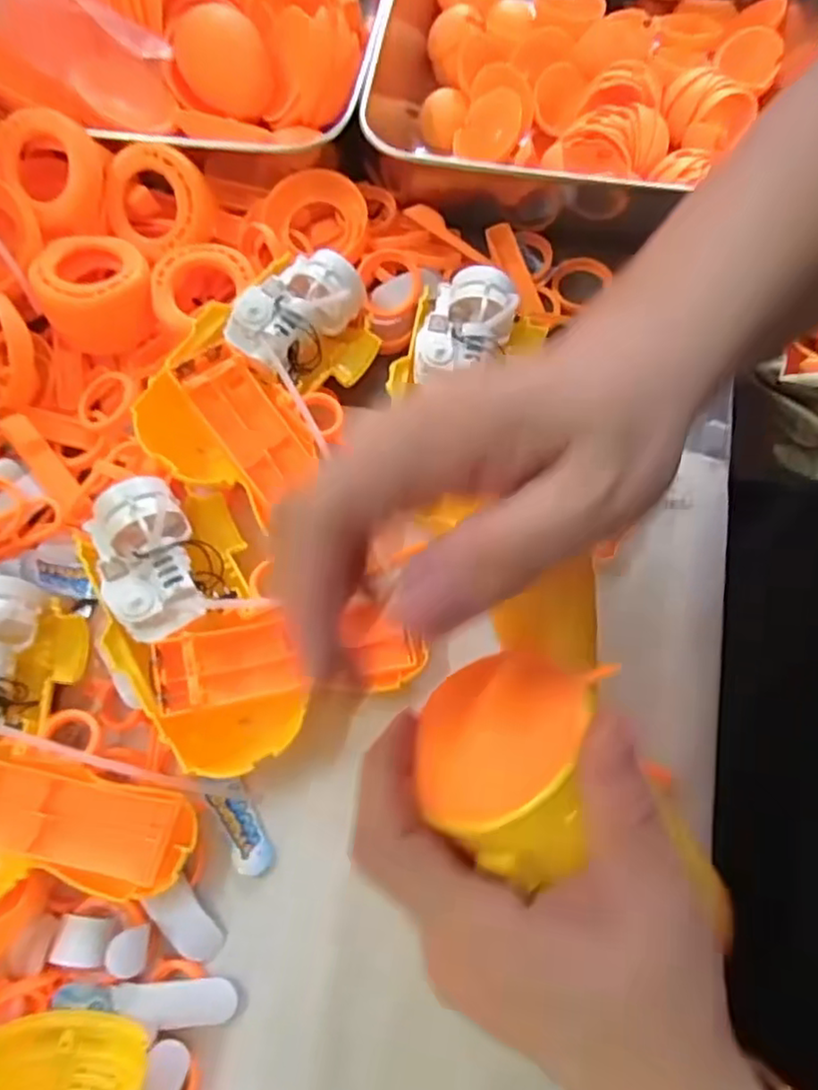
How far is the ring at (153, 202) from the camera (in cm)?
34.1
